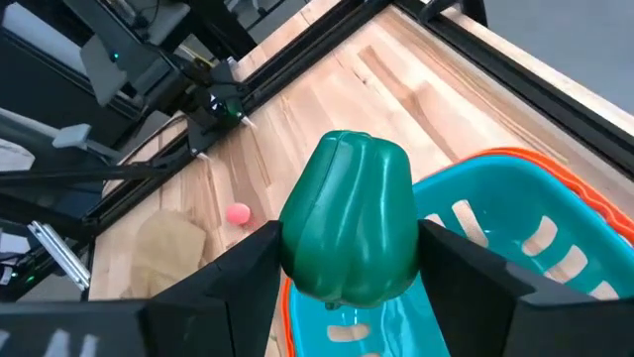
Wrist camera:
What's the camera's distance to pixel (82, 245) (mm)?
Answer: 645 mm
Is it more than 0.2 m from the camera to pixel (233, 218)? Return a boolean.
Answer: true
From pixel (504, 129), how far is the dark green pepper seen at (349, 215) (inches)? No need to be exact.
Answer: 12 in
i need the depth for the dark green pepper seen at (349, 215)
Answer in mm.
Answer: 91 mm
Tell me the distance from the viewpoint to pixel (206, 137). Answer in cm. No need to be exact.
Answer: 58 cm
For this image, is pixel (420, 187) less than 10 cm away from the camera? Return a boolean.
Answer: false
